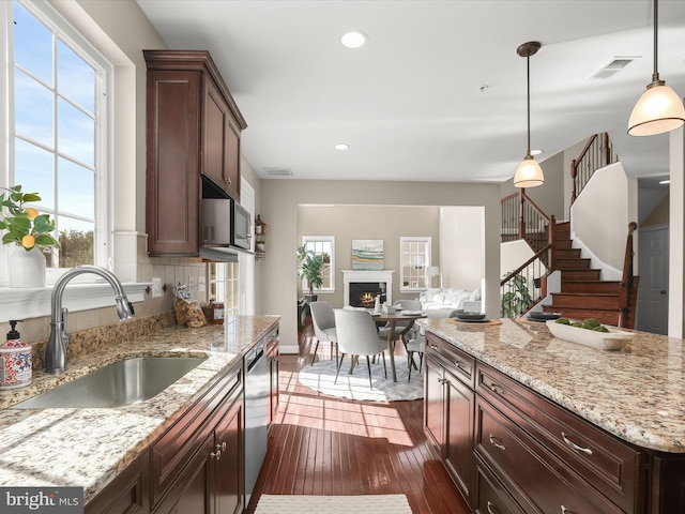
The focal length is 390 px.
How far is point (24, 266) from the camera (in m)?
1.265
